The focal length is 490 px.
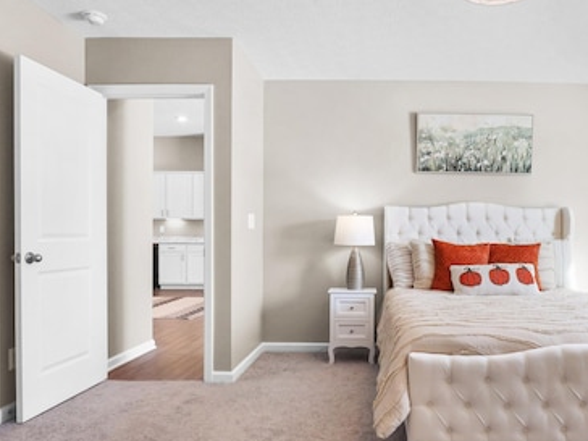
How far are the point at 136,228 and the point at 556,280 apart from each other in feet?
12.1

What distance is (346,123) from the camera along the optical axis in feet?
14.5

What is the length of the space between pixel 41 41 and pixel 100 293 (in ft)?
5.38

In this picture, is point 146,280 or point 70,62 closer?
point 70,62

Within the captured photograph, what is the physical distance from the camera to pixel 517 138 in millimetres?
4134

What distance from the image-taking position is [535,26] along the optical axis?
300 cm

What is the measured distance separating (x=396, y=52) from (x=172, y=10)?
61.9 inches

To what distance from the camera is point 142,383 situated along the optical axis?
3656 millimetres

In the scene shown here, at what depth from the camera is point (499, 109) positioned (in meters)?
4.19

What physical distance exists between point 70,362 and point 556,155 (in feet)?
13.5

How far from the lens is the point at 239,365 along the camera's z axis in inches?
150

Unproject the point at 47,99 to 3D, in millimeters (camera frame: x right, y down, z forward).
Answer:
(-1407, -707, 3160)

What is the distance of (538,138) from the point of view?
4132 millimetres

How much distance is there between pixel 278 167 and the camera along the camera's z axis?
452 cm

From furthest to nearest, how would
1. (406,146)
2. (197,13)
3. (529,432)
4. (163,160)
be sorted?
(163,160) > (406,146) > (197,13) > (529,432)

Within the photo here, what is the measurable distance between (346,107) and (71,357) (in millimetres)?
2858

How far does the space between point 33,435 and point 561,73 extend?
4415 mm

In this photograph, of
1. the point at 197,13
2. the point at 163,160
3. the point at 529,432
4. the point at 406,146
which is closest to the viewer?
the point at 529,432

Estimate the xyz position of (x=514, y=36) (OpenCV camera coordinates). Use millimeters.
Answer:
(1513, -1266, 3183)

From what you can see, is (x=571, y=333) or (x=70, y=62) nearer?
(x=571, y=333)

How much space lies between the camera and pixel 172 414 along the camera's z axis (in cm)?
302

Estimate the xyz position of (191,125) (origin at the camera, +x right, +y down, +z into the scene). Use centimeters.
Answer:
(-146, -141, 766)
